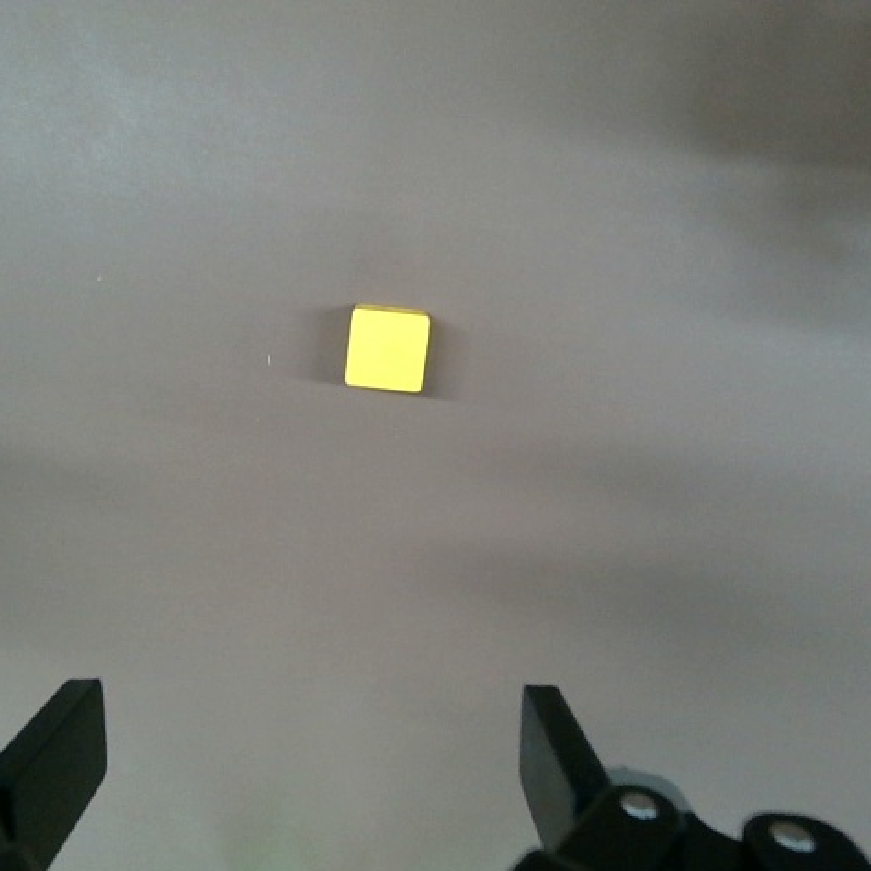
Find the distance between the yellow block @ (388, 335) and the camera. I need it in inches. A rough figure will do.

18 inches

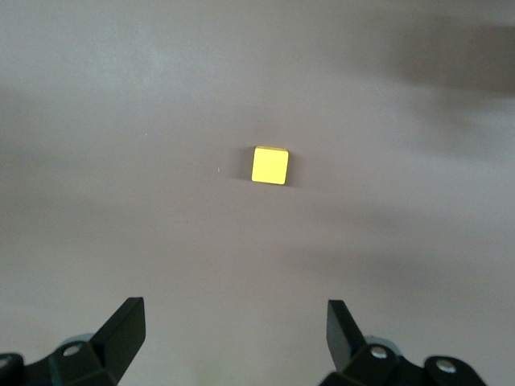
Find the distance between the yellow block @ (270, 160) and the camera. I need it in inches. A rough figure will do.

18 inches

